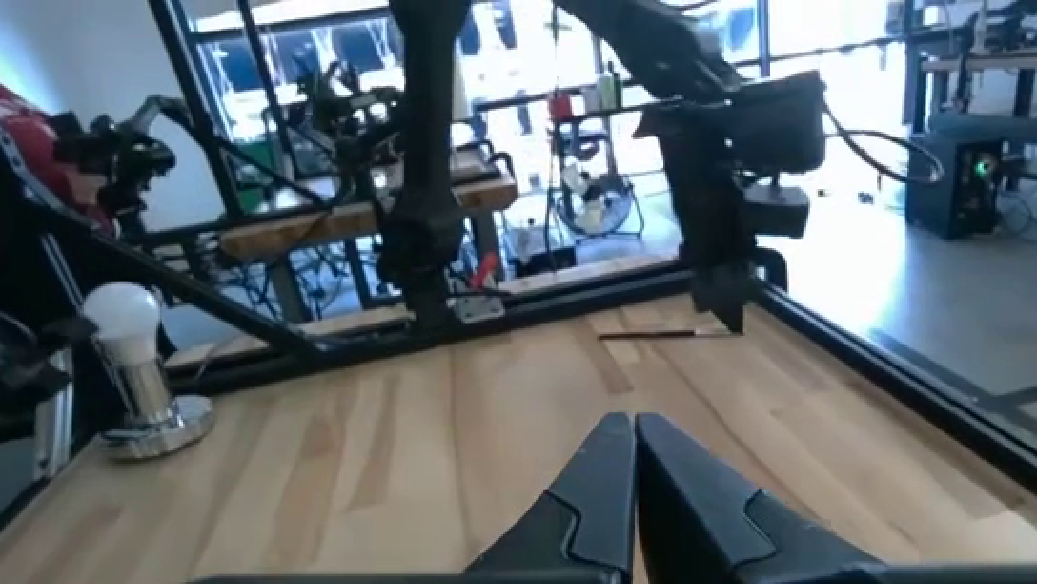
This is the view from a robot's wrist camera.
Sanity check: how long is the bulb located at <122, 312> really?
About 7.2 centimeters
